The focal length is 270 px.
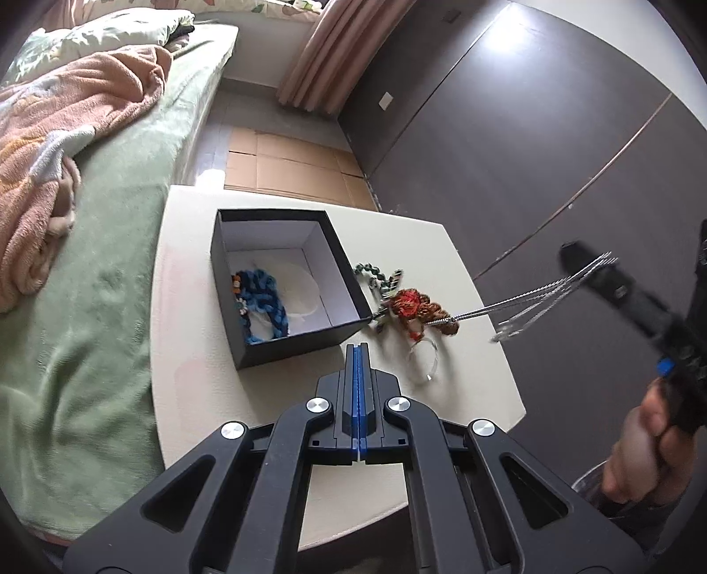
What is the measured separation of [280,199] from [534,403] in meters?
0.799

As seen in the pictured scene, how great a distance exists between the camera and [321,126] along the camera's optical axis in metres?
1.462

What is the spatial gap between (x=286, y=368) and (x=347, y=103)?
1.813 m

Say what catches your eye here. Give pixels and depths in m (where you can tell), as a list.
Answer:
- pink blanket (53, 133)
- chain (530, 300)
- black box (265, 345): 0.163 m
- blue braided bracelet (265, 300)
- dark wardrobe wall (553, 155): 0.554 m
- cream table (190, 336): 0.187 m

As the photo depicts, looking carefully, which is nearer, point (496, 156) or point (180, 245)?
point (180, 245)

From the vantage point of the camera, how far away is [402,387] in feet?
0.869

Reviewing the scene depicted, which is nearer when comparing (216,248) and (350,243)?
(216,248)

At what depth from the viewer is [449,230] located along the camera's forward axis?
897mm

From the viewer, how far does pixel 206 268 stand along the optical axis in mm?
224

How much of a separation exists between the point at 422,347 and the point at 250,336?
7.66 inches

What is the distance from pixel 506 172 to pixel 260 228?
0.780 metres

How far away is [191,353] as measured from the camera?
0.594 ft

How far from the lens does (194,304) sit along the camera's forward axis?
0.202m

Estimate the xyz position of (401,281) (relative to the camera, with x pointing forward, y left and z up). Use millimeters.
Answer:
(347, -61, 2)

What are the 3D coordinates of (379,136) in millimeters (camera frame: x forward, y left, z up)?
(1242, -131, 750)

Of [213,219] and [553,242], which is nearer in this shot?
[213,219]

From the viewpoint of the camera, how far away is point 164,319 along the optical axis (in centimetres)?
18.0

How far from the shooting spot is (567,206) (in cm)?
53.8
